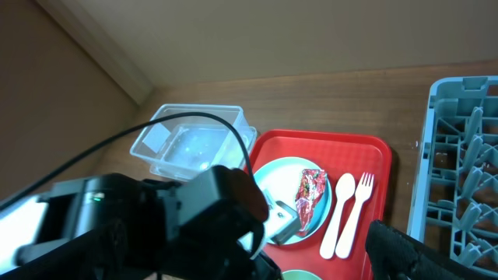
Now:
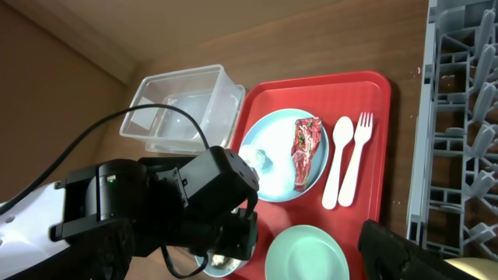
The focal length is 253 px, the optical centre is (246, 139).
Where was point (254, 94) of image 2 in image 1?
[265, 138]
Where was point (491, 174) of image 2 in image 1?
[477, 247]
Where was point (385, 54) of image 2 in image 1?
[388, 124]
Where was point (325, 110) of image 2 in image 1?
[331, 164]
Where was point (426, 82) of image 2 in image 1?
[424, 157]
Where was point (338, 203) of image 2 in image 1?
[335, 254]
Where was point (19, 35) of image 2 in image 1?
[55, 46]
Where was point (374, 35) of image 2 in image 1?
[380, 106]
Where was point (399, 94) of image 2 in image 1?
[398, 162]
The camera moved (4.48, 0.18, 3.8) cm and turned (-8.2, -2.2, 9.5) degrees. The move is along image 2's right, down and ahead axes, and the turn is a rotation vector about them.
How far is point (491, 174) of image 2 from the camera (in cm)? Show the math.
Match in image 1: (477, 247)
Lens distortion: small
With the camera's turn undone = (477, 247) rotated by (8.2, 2.2, -9.5) degrees = (498, 170)
Parallax in x = 498 - 491 = 7 px, too small to triangulate
Depth ≈ 24.4 cm
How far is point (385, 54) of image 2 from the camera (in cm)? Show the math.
Match in image 1: (388, 124)
Lens distortion: small
With the camera's turn undone = (388, 124) rotated by (8.2, 2.2, -9.5) degrees = (397, 61)
Parallax in x = 397 - 385 = 12 px
Pixels from centre = 397 - 246 = 151 px
Depth = (focal length · move right - pixels from centre · move ahead) / parallax = (253 · 4.48 - 151 · 3.8) / 12 = (1133.44 - 573.8) / 12 = 559.64 / 12 = 46.6 cm
